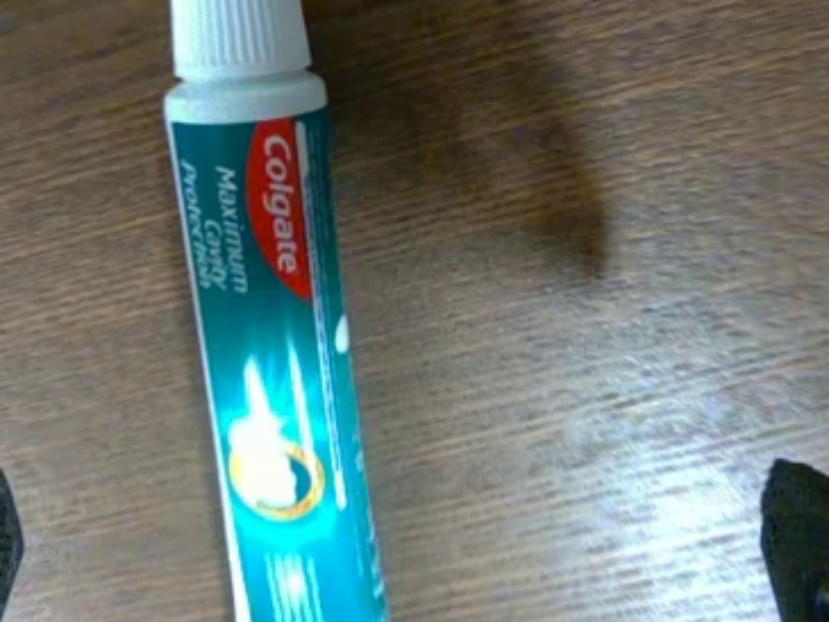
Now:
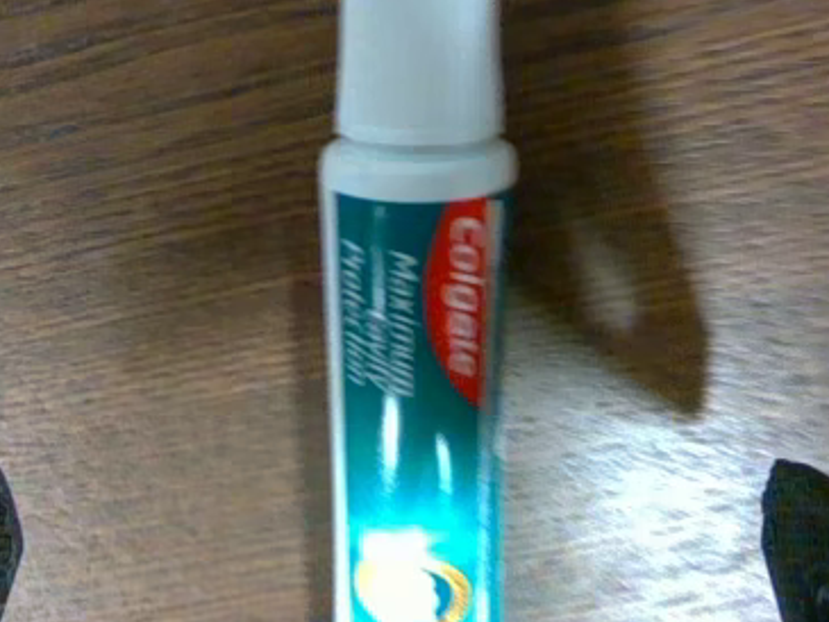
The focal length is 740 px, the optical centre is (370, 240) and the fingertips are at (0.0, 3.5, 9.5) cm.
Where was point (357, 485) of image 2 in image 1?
[217, 379]
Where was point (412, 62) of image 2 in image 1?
[223, 8]
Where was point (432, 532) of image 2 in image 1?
[281, 415]
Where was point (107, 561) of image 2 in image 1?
[33, 478]
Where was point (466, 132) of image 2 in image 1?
[274, 64]
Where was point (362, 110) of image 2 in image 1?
[190, 52]
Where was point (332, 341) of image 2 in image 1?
[187, 252]
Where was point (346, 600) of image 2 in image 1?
[226, 493]
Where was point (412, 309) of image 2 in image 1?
[236, 215]
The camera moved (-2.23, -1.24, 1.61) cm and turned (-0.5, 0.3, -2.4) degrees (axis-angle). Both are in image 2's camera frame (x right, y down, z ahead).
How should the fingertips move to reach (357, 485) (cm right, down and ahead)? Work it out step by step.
Match in image 1: (217, 379)
Lens distortion: small
With the camera's turn undone = (217, 379) rotated by (0.5, -0.3, 2.4) degrees = (208, 366)
Disparity in x = 208 − 357 = -149 px
Pixels from centre = 208 − 370 = -162 px
Depth = (focal length × move right − pixels from centre × move ahead) ÷ disparity = (740 × (-2.23) − (-162) × 1.61) ÷ (-149) = (-1650.2 − (-260.82)) ÷ (-149) = -1389.38 ÷ (-149) = 9.3 cm
Right of the camera = (x − centre x) × depth ÷ focal length = (357 − 370) × 9.3 ÷ 740 = -0.2 cm
Down from the camera = (y − centre y) × depth ÷ focal length = (485 − 240) × 9.3 ÷ 740 = 3.1 cm
From the fingertips = (right, down, depth) − fingertips = (-0.2, 3.1, 9.3) − (0.0, 3.5, 9.5) = (-0.2, -0.4, -0.2) cm
Between the fingers? yes
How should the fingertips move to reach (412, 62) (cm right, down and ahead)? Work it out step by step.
Match in image 1: (223, 8)
Lens distortion: small
With the camera's turn undone = (223, 8) rotated by (0.5, -0.3, 2.4) degrees = (229, -5)
Disparity in x = 229 − 412 = -183 px
Pixels from centre = 229 − 370 = -141 px
Depth = (focal length × move right − pixels from centre × move ahead) ÷ disparity = (740 × (-2.23) − (-141) × 1.61) ÷ (-183) = (-1650.2 − (-227.01)) ÷ (-183) = -1423.19 ÷ (-183) = 7.8 cm
Right of the camera = (x − centre x) × depth ÷ focal length = (412 − 370) × 7.8 ÷ 740 = 0.4 cm
Down from the camera = (y − centre y) × depth ÷ focal length = (62 − 240) × 7.8 ÷ 740 = -1.9 cm
From the fingertips = (right, down, depth) − fingertips = (0.4, -1.9, 7.8) − (0.0, 3.5, 9.5) = (0.4, -5.4, -1.7) cm
Between the fingers? no
